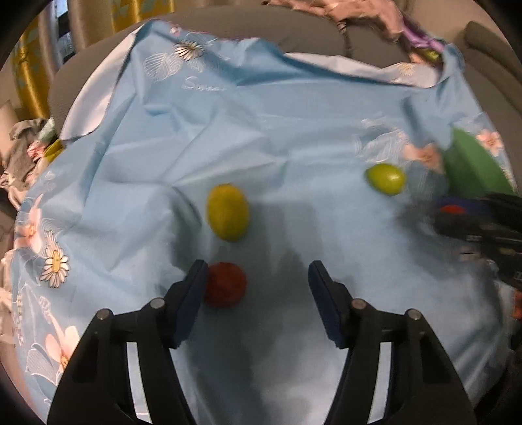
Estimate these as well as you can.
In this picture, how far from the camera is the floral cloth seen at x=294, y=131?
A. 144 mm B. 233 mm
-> B
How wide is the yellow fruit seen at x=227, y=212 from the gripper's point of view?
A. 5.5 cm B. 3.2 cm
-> B
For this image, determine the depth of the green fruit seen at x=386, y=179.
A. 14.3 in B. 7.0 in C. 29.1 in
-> B
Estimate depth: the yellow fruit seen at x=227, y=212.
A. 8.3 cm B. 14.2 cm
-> B
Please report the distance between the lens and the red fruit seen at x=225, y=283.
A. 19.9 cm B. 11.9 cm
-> B
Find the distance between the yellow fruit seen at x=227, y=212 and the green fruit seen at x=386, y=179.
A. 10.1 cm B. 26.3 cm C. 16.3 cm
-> C
